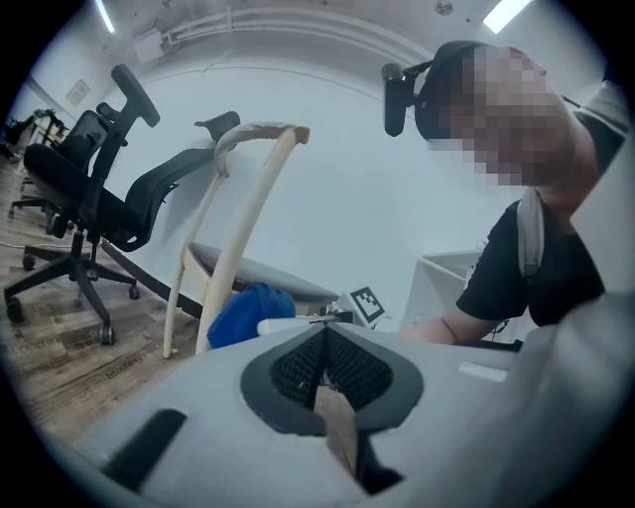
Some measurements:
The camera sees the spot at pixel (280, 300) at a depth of 19.5 cm.
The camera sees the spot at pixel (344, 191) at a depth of 84.4 cm.
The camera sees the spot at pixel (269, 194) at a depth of 78.2 cm.
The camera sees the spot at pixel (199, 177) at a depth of 72.3 cm.
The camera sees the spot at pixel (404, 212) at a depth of 89.5 cm.
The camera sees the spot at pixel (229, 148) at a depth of 26.4 cm.
